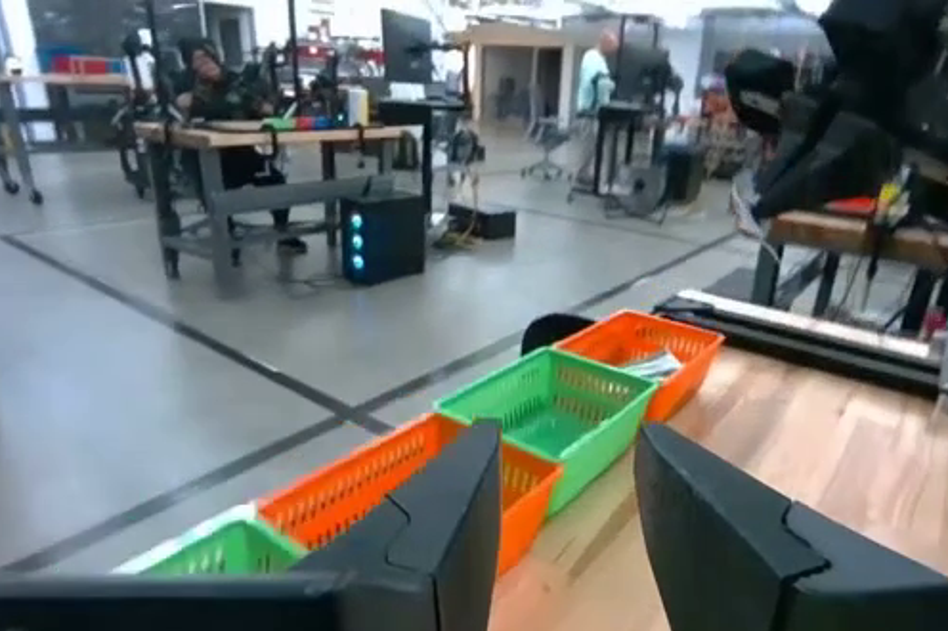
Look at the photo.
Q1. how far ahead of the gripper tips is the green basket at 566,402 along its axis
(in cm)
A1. ~40.0 cm

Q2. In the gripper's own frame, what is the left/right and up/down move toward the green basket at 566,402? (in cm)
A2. 2.7 cm to the right, 17.4 cm down

